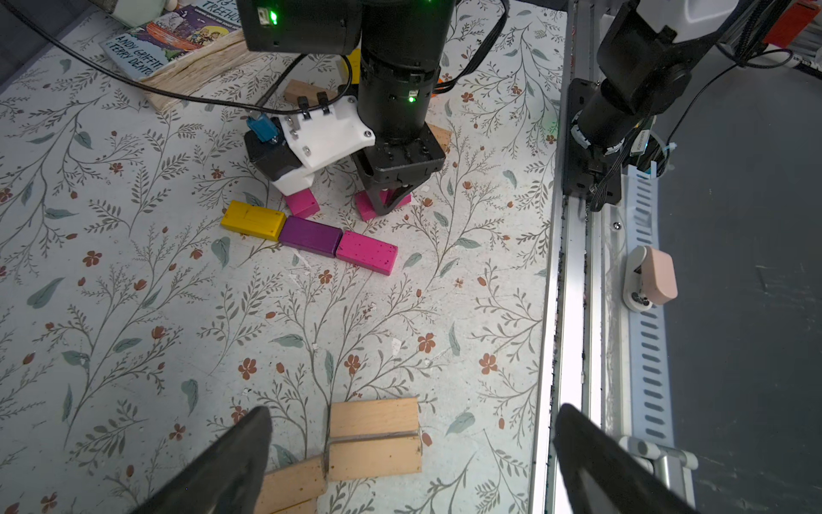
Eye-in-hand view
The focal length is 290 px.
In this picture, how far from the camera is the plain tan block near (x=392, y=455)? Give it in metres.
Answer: 0.236 m.
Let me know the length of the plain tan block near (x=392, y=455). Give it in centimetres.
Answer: 7.5 cm.
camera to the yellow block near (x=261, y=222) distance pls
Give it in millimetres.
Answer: 304 mm.
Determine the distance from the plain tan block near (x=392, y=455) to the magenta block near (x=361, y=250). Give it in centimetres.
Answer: 17.5 cm.
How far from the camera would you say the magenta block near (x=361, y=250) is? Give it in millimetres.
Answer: 300 mm.
